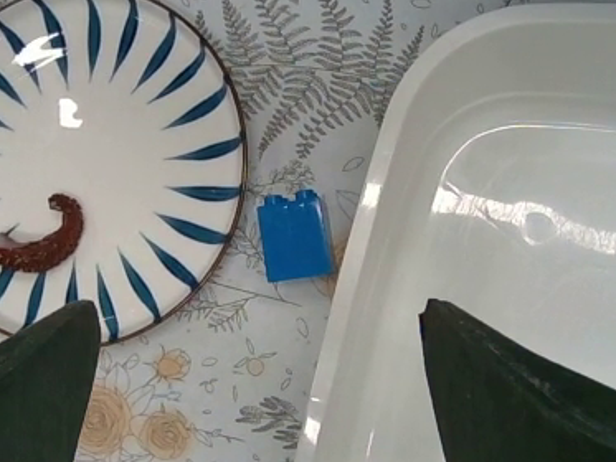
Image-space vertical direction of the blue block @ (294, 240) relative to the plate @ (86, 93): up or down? Down
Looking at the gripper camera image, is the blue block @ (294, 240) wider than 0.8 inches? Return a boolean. True
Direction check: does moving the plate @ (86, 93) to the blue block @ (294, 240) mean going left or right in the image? Right
